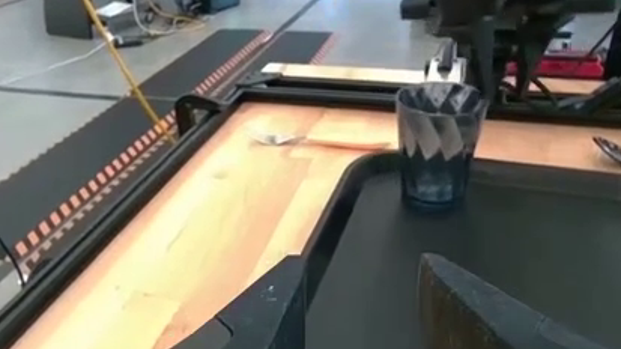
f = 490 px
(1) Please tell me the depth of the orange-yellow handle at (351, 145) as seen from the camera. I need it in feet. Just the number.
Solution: 2
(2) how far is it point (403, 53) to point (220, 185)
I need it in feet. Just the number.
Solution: 11
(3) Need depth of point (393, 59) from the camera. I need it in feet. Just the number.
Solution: 11
